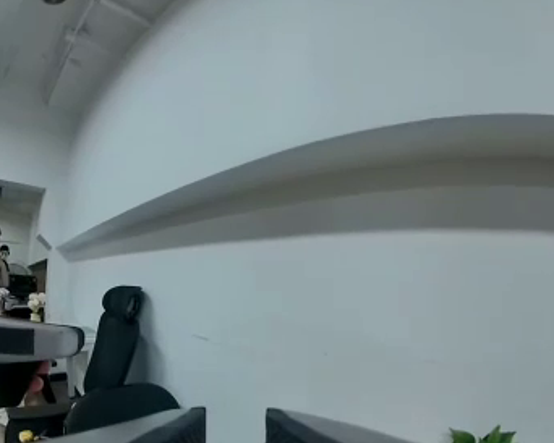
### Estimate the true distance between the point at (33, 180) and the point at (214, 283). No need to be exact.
287 cm.

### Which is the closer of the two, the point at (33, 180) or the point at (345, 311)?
The point at (345, 311).

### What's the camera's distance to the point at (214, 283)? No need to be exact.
81 cm.

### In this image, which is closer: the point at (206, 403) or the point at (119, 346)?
The point at (206, 403).

